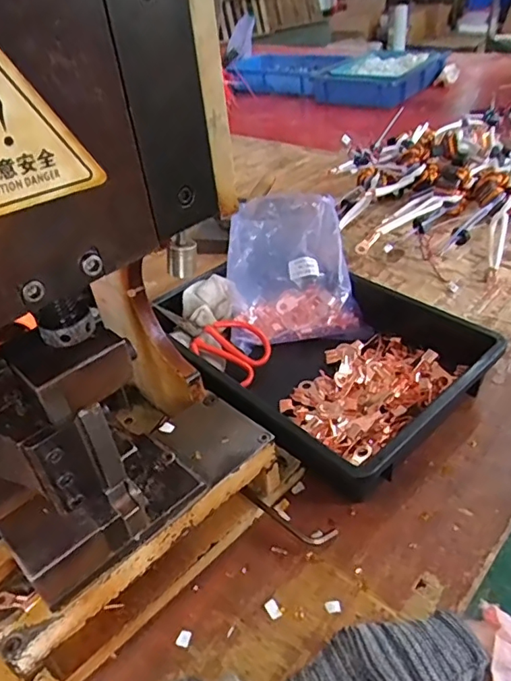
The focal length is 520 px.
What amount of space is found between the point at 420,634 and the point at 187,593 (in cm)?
19.4

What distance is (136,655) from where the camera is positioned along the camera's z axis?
0.398 m

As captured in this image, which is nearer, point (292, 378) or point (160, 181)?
point (160, 181)

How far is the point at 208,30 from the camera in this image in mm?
266

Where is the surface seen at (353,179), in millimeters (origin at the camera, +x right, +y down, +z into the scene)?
(188, -309, 1002)

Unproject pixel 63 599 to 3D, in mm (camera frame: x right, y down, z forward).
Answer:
(-127, 171, 345)

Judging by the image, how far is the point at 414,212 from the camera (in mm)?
803

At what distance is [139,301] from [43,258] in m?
0.228

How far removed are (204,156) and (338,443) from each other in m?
0.314

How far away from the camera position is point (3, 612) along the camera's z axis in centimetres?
36.9

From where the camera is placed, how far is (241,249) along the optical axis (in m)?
0.703

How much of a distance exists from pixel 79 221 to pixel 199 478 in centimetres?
23.0

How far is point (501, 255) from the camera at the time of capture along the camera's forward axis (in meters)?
0.774

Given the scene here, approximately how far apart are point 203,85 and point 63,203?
0.100 m

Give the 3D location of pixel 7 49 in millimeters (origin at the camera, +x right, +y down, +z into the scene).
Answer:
(-100, -117, 211)

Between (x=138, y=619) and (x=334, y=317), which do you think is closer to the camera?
(x=138, y=619)

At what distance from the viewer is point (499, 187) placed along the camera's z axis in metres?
0.769

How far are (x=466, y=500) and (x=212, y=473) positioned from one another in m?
0.231

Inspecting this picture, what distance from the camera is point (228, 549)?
0.460 meters

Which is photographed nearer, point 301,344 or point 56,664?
point 56,664

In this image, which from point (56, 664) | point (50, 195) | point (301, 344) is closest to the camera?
point (50, 195)

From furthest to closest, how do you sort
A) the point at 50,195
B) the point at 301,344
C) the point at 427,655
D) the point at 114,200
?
1. the point at 301,344
2. the point at 427,655
3. the point at 114,200
4. the point at 50,195

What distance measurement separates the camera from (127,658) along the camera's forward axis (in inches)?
15.61
